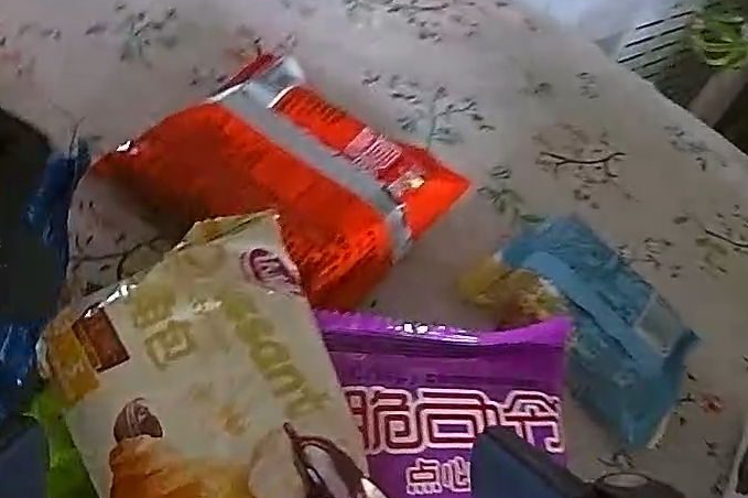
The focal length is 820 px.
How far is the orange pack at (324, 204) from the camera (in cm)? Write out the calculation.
Actual size ≈ 8.4 cm
Opposite edges: (183, 108), (401, 256)
Size in the image = √((401 - 183)² + (256 - 108)²) = 263 px
Distance = focal length × actual size / size in the image = 820 × 8.4 / 263 = 26.2 cm
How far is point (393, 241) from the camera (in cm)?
25.4
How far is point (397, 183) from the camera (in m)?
0.255
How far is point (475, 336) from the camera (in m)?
0.222
